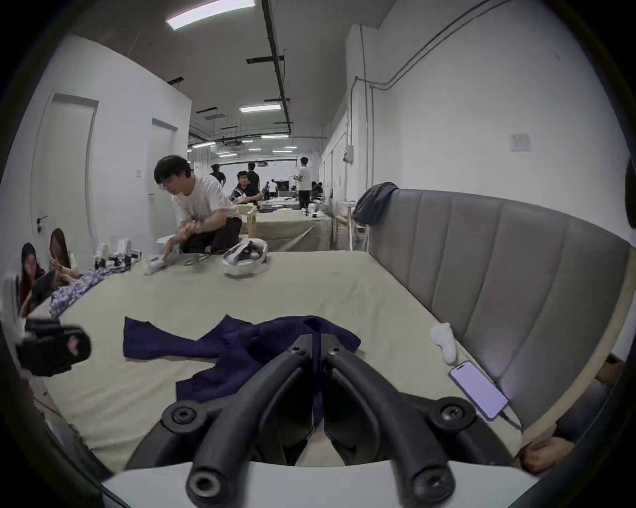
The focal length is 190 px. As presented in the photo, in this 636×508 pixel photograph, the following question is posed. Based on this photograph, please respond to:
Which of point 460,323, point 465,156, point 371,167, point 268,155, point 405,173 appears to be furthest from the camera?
point 268,155

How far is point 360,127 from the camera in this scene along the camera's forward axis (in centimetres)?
316.6

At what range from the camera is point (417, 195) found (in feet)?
1.880

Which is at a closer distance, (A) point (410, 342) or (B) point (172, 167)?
(A) point (410, 342)

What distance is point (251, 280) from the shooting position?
733mm

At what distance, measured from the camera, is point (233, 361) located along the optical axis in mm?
283

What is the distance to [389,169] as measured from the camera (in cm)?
335.7

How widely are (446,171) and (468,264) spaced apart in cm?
214.4

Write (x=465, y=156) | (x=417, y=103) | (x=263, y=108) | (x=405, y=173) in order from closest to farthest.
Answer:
(x=465, y=156) < (x=417, y=103) < (x=405, y=173) < (x=263, y=108)

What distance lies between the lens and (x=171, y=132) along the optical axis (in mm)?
2322

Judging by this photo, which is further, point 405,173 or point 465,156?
point 405,173

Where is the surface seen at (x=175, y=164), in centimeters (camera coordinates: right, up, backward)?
(-81.4, 51.6, -79.8)

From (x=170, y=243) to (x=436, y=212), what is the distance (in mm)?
1325

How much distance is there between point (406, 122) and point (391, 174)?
3.549 feet

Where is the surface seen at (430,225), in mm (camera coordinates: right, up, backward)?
(348, 92, -516)

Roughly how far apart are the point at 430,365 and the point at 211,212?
1.355m

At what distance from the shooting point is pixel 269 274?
31.16 inches

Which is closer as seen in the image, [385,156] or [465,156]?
[465,156]

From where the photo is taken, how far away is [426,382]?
291mm

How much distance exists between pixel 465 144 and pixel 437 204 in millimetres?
1848

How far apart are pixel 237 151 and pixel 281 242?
22.138ft

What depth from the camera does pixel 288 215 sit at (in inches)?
95.92

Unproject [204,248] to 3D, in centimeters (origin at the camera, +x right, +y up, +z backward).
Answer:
(-76.4, 4.2, -112.5)
